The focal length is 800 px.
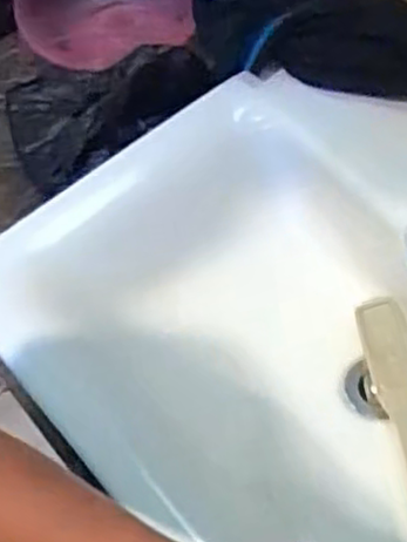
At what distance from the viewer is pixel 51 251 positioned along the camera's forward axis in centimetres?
60.9

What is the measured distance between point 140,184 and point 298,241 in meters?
0.14

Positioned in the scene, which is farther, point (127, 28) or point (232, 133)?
point (127, 28)

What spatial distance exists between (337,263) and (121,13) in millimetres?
353

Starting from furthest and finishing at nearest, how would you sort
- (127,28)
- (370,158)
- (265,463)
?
(127,28) → (370,158) → (265,463)

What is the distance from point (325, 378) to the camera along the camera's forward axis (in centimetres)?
65.3

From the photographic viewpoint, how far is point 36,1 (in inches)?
31.73

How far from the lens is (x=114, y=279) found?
0.63 m

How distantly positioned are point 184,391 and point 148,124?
0.23 m

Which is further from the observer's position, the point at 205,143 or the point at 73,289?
the point at 205,143

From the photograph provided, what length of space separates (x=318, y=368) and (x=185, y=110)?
9.33 inches

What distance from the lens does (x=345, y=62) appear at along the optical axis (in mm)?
641

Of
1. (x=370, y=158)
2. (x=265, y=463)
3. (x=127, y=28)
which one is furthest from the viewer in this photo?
(x=127, y=28)

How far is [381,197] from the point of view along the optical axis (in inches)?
25.87

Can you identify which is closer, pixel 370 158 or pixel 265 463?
pixel 265 463

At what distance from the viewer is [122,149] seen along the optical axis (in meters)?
0.65

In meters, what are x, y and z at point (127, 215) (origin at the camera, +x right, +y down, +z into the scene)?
(-0.060, -0.044, 0.650)

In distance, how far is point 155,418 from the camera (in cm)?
58.0

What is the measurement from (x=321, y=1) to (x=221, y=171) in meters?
0.15

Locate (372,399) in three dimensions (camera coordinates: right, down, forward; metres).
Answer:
(0.138, 0.105, 0.648)

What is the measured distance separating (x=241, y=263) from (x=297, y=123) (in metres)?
0.12

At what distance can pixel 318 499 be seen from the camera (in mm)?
587

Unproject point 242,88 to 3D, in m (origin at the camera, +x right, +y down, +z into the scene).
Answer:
(0.032, -0.148, 0.658)
